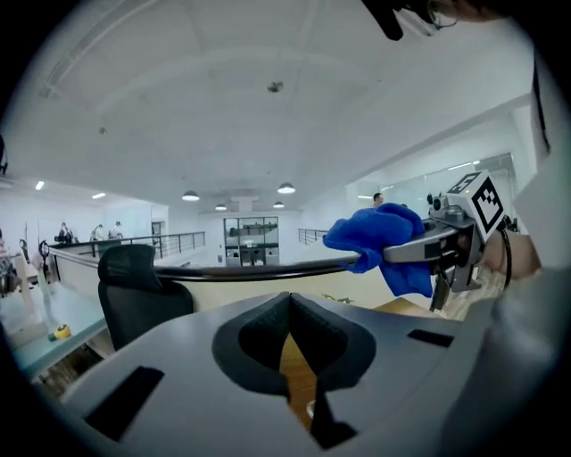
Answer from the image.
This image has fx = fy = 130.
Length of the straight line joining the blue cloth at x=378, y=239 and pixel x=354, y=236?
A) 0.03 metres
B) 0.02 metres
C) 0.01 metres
A)
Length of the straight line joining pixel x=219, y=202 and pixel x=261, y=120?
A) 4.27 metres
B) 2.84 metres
A)
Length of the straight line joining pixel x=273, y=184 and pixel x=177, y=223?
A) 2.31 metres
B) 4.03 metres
B)
